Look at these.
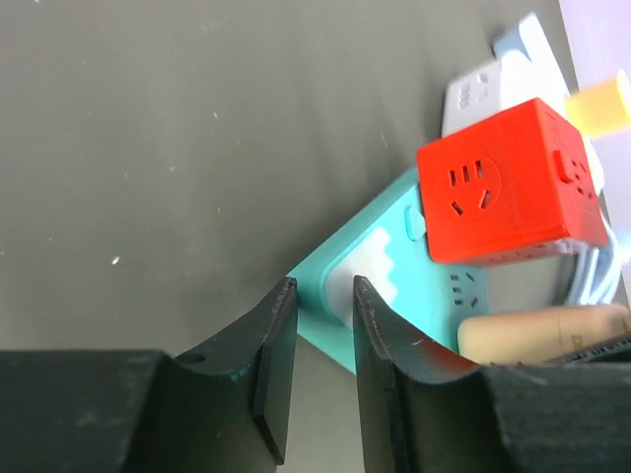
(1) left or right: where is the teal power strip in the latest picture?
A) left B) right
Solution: B
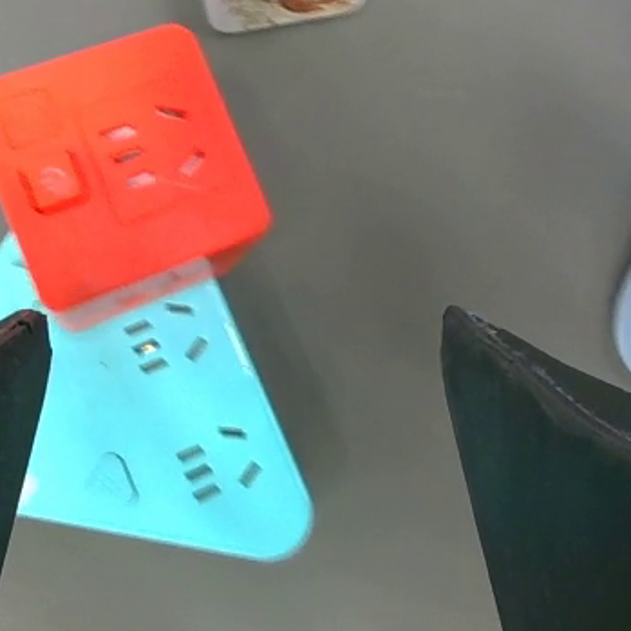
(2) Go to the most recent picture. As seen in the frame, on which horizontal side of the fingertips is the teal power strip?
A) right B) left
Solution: B
